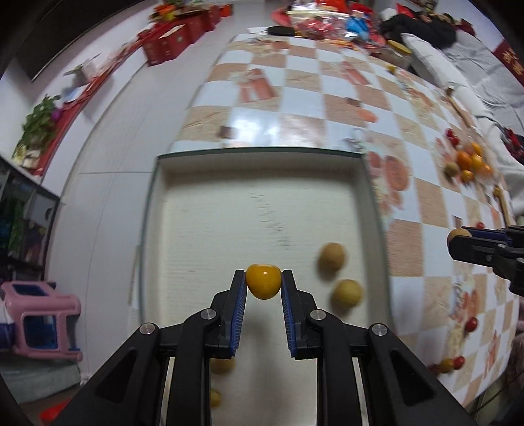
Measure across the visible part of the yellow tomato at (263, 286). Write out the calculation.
Actual span ≈ 2.1 cm
Edge pixels: (263, 264), (263, 300)
Apparent span = 300 − 264 = 36 px
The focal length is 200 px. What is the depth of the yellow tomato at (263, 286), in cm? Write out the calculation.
Distance = focal length × actual span ÷ apparent span = 200 × 2.1 ÷ 36 = 11.7 cm
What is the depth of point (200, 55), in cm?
122.1
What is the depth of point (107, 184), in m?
0.843
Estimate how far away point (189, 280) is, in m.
0.170
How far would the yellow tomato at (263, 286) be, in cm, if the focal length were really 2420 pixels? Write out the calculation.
Distance = focal length × actual span ÷ apparent span = 2420 × 2.1 ÷ 36 = 141.2 cm
